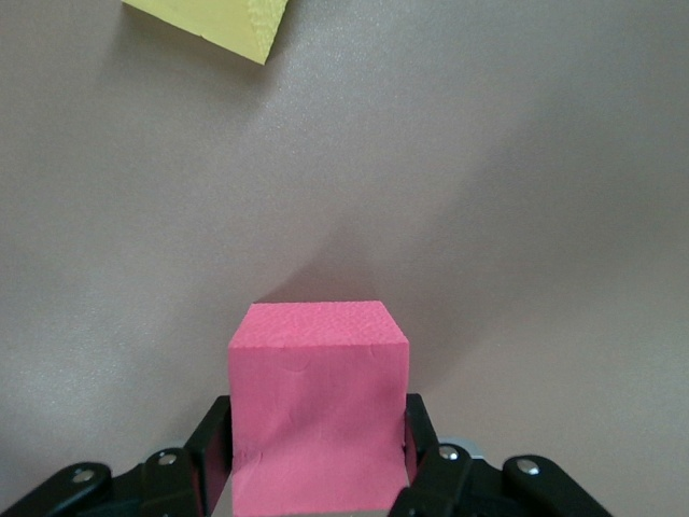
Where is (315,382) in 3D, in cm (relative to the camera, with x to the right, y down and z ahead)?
(-1.0, 3.9, 13.1)

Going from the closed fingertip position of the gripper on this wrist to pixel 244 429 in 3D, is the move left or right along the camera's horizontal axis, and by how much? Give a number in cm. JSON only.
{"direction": "left", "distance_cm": 2.1}

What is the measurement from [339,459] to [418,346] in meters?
0.075

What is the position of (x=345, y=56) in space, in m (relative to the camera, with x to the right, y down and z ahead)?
(-0.001, -0.087, 0.176)

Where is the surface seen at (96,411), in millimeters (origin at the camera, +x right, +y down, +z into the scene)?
(-114, 69, 187)

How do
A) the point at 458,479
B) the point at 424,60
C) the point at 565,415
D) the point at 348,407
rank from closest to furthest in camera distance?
the point at 458,479
the point at 348,407
the point at 424,60
the point at 565,415

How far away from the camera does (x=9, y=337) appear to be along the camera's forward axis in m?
0.180

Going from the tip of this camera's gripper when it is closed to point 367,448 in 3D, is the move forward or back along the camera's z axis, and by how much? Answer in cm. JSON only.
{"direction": "back", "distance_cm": 2.8}

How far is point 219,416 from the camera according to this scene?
138 mm

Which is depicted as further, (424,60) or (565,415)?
(565,415)

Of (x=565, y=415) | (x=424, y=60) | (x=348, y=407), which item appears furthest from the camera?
(x=565, y=415)

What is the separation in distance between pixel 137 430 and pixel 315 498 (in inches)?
3.99

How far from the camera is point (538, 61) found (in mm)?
183

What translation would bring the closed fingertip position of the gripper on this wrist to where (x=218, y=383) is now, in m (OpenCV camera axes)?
(-0.048, -0.003, 0.026)

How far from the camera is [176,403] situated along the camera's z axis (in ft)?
0.620

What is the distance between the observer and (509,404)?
203 millimetres

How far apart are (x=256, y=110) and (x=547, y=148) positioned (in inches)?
5.14

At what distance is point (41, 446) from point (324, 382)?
150 millimetres

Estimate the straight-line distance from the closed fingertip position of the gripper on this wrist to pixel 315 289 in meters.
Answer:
0.053

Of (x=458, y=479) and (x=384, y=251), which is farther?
(x=384, y=251)

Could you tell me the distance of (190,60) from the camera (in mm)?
171

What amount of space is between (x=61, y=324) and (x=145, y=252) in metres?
0.049

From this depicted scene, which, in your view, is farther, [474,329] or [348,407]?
[474,329]

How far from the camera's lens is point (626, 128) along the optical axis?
190mm

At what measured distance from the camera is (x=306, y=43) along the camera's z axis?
17.4 centimetres

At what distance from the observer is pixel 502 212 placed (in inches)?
7.50

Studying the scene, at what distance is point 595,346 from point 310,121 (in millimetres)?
173
